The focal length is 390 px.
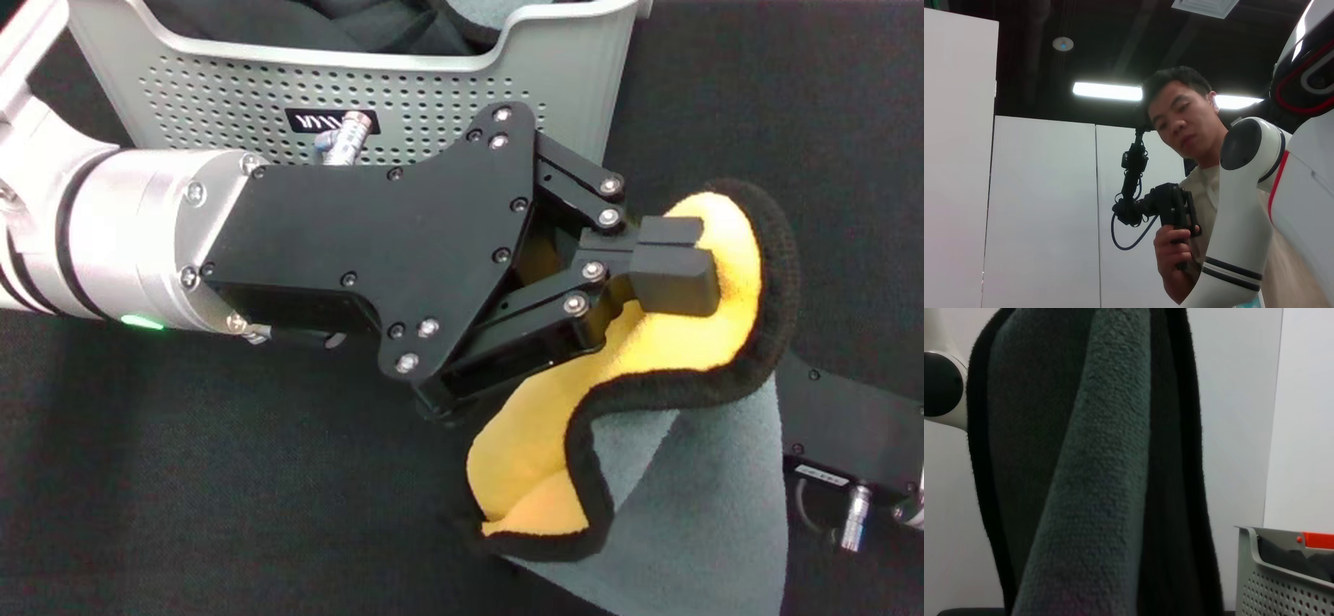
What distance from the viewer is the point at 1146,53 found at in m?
3.696

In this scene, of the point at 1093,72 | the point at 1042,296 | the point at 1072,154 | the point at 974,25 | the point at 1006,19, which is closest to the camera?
the point at 974,25

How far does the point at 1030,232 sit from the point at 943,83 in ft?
1.949

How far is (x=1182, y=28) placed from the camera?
341.4cm

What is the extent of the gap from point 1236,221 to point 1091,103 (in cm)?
376.3

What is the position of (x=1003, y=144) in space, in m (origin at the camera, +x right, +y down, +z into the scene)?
(-0.425, -0.040, 1.378)

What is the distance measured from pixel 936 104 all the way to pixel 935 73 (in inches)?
2.99

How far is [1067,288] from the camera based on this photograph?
121.5 centimetres

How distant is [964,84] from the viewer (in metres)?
0.843

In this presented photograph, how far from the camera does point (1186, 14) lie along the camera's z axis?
129.75 inches

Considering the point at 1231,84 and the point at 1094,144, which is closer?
the point at 1094,144

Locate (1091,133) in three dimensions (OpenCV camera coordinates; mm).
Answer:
(-126, -86, 1506)

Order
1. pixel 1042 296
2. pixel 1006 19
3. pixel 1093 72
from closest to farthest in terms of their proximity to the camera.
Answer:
pixel 1042 296
pixel 1006 19
pixel 1093 72

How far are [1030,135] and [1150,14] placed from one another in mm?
2196

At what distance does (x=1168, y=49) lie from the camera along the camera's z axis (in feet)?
12.004

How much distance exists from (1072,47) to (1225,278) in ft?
10.893

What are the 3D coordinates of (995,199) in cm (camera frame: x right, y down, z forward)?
(-42.2, 14.0, 127.5)

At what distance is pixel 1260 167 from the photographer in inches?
17.97

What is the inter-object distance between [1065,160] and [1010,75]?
103.95 inches

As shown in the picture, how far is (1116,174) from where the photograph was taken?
145.2cm

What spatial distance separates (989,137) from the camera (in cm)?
81.7

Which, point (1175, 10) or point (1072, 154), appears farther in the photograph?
point (1175, 10)

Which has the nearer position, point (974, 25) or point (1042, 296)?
point (974, 25)
